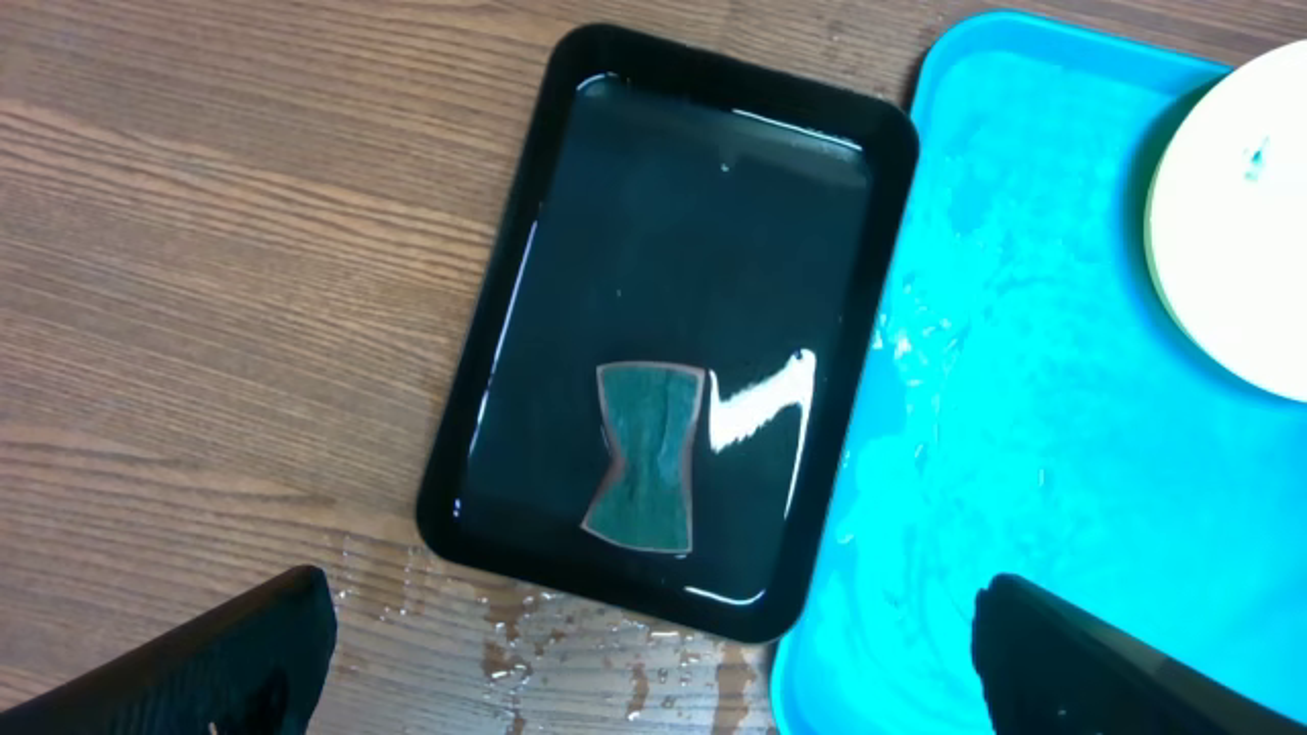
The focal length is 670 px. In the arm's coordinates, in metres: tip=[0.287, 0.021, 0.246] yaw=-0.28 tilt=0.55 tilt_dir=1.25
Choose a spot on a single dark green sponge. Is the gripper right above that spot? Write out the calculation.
Single dark green sponge: at (648, 454)
Going straight down, the gripper lands at: (639, 483)
Error right in the picture ≈ 0.004 m
Error up in the picture ≈ 0.015 m
Picture right, in the arm's axes = (cos(yaw), sin(yaw)) = (cos(-0.28), sin(-0.28)) = (0.961, -0.276)
Picture up, in the arm's axes = (-sin(yaw), cos(yaw)) = (0.276, 0.961)
Move = error right · picture right + error up · picture up = 0.004 · (0.961, -0.276) + 0.015 · (0.276, 0.961) = (0.008, 0.013) m
New position = tip + move = (0.287, 0.021) + (0.008, 0.013) = (0.295, 0.034) m
Length of the move = √(0.008² + 0.013²) = 0.015 m
Lined up (within 0.02 m)? 0.015 < 0.02, so yes
